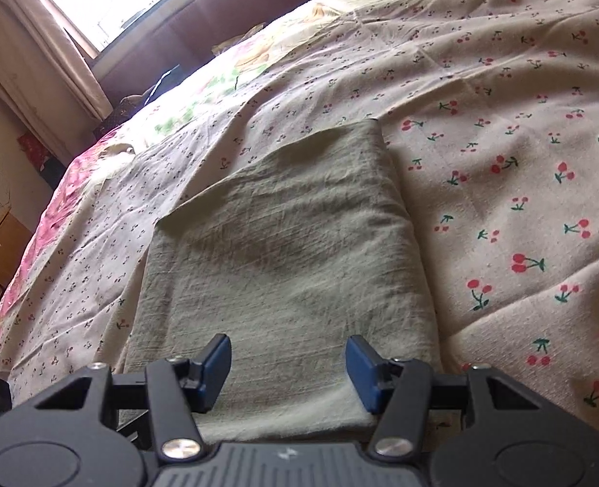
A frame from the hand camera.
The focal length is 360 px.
How far off is point 306,332 from whoever took this picture?
Answer:
roughly 180 millimeters
How far off is point 372,363 from whoever took this picture?
Answer:
roughly 98 millimeters
How far off is point 583,290 from whoever took this picture?
Answer:
roughly 122 millimeters
How far off is point 0,366 from whoever took this picture?
Answer:
roughly 417 millimeters
How far off is point 104,148 from whoever took this picture?
Answer:
roughly 1041 millimeters
How far off is point 537,136 from whoever took this picture?
Answer:
roughly 190 millimeters
Tell me the distance from the camera to point 102,211.
Answer:
roughly 610 millimeters
Tell me how far it is between point 0,366 and point 306,332.
Answer:
roughly 568 millimeters
